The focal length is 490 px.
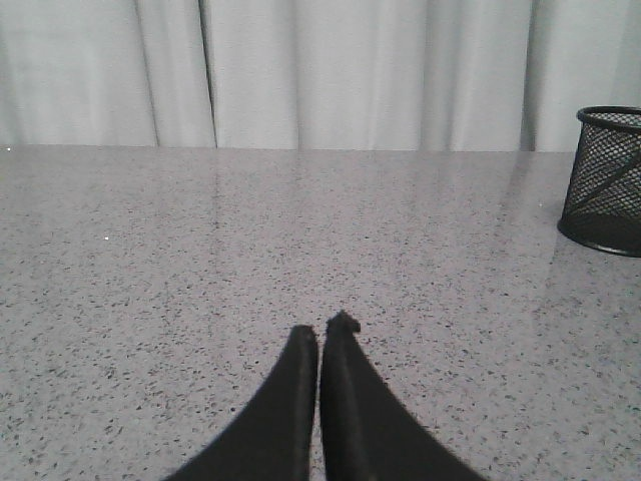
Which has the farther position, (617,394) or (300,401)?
(617,394)

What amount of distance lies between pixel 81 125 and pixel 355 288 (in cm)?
46.1

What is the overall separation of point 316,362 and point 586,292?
0.29m

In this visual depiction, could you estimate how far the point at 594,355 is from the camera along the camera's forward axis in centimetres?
26.4

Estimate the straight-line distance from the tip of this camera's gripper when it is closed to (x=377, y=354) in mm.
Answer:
151

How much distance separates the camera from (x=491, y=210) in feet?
1.49

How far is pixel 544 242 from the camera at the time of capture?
0.39m

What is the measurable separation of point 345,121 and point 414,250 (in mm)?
311

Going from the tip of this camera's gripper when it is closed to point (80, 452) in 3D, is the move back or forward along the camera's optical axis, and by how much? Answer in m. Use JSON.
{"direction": "forward", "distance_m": 0.083}

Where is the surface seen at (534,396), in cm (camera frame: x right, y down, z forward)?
(10.0, 8.3, 23.4)

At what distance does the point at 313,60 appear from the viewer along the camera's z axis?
0.62 meters

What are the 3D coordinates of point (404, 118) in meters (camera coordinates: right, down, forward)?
(0.106, -0.130, 0.630)

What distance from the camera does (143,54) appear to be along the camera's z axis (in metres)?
0.59

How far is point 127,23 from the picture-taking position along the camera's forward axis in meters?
0.57

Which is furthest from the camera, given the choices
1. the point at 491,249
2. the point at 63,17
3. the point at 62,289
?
the point at 63,17

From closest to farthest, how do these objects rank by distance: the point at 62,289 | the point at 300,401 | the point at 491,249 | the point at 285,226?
the point at 300,401
the point at 62,289
the point at 491,249
the point at 285,226

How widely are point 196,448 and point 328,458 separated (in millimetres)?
121

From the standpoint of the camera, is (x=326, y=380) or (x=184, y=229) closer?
(x=326, y=380)

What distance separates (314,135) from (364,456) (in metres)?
0.61

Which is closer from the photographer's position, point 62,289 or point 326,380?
point 326,380

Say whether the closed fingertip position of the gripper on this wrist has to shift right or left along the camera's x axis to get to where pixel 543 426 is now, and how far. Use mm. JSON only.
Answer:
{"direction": "right", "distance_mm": 97}

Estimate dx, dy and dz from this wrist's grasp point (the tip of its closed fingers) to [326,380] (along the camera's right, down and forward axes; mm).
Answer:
(1, -2, -19)

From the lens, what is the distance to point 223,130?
0.62m

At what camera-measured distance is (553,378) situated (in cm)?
24.6

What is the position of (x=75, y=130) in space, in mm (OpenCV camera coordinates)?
(-304, -111, 617)

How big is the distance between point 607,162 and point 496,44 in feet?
0.97

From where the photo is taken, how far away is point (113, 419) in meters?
0.22
